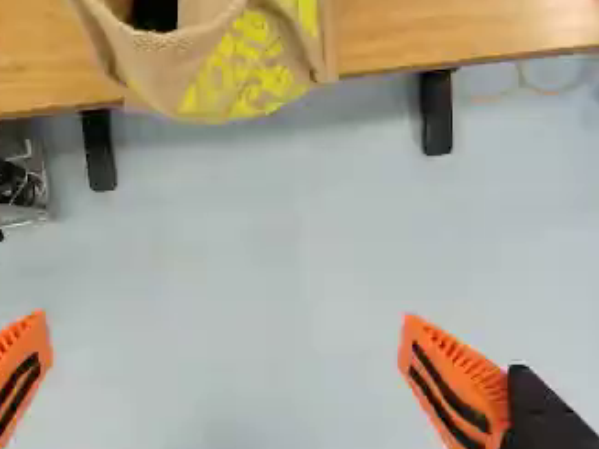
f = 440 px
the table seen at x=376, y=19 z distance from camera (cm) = 47
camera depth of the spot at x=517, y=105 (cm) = 121
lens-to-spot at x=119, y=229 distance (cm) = 107
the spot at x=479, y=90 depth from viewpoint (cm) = 120
